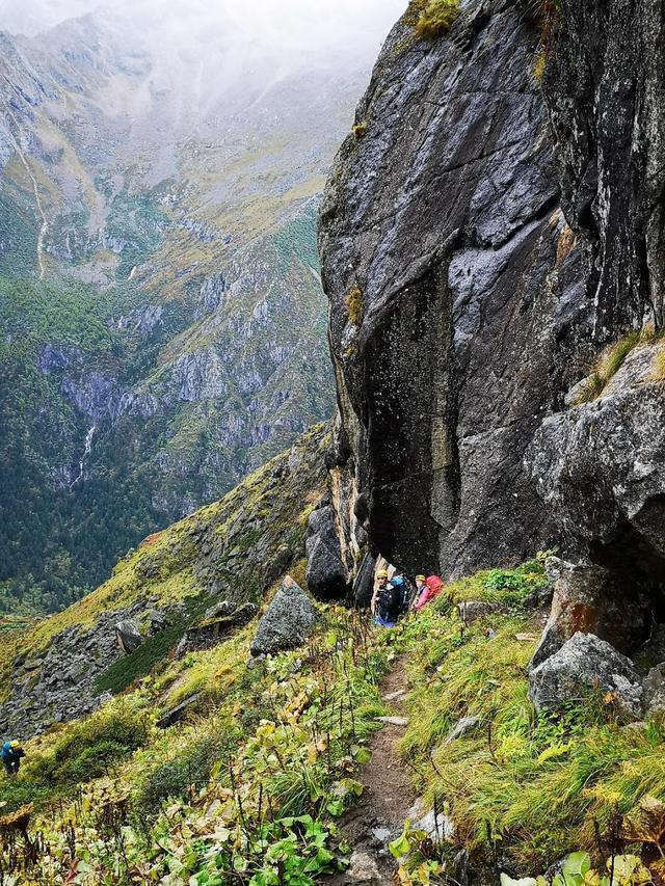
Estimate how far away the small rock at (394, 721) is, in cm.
730.7
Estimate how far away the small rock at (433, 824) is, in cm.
460.5
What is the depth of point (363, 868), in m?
4.715
